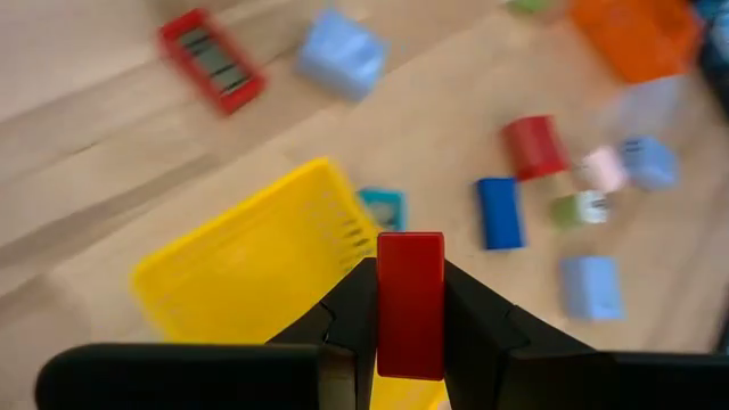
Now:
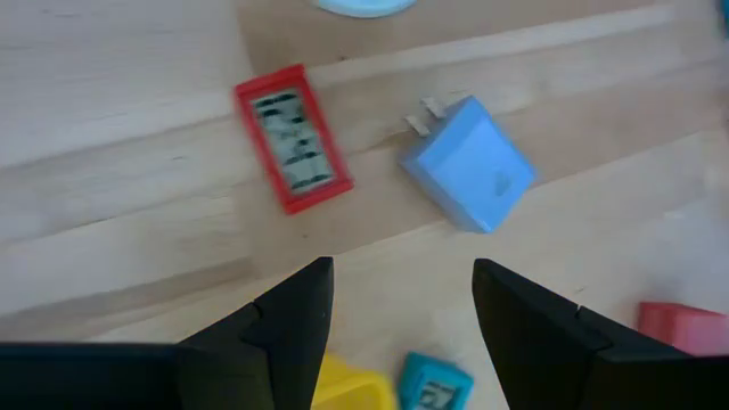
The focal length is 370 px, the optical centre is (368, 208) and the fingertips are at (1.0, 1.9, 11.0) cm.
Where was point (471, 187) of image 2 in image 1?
[348, 57]
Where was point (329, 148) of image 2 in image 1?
[242, 64]
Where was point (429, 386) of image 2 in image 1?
[378, 202]
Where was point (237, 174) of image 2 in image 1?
[179, 97]
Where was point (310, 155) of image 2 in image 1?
[229, 68]
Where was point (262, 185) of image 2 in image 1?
[198, 103]
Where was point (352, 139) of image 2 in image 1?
[256, 57]
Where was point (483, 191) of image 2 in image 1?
[355, 61]
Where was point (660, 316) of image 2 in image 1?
[509, 130]
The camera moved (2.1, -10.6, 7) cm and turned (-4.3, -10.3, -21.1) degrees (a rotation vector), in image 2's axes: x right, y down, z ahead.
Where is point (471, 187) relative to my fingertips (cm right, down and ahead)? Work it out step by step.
In image 1: (348, 57)
Lens distortion: small
Without the rotation = (348, 57) rotated by (4.3, 10.3, 21.1) degrees = (478, 36)
Parallax in y = 36 - 187 = -151 px
Pixels from centre = 36 - 208 = -172 px
Depth = (focal length * move down - pixels from centre * move ahead) / parallax = (370 * (-10.6) - (-172) * 7) / (-151) = (-3922 - (-1204)) / (-151) = -2718 / (-151) = 18.0 cm
Right of the camera = (x - centre x) * depth / focal length = (471 - 368) * 18.0 / 370 = 5.0 cm
Down from the camera = (y - centre y) * depth / focal length = (187 - 208) * 18.0 / 370 = -1.0 cm
Offset = (right, down, depth) - fingertips = (5.0, -1.0, 18.0) - (1.0, 1.9, 11.0) = (4.0, -2.9, 7.0) cm
Between the fingers? no
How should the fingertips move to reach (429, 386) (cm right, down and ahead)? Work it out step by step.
In image 1: (378, 202)
Lens distortion: small
Without the rotation = (378, 202) rotated by (4.3, 10.3, 21.1) degrees = (451, 191)
Parallax in y = 191 - 386 = -195 px
Pixels from centre = 191 - 208 = -17 px
Depth = (focal length * move down - pixels from centre * move ahead) / parallax = (370 * (-10.6) - (-17) * 7) / (-195) = (-3922 - (-119)) / (-195) = -3803 / (-195) = 19.5 cm
Right of the camera = (x - centre x) * depth / focal length = (429 - 368) * 19.5 / 370 = 3.2 cm
Down from the camera = (y - centre y) * depth / focal length = (386 - 208) * 19.5 / 370 = 9.4 cm
Offset = (right, down, depth) - fingertips = (3.2, 9.4, 19.5) - (1.0, 1.9, 11.0) = (2.2, 7.5, 8.5) cm
Between the fingers? no
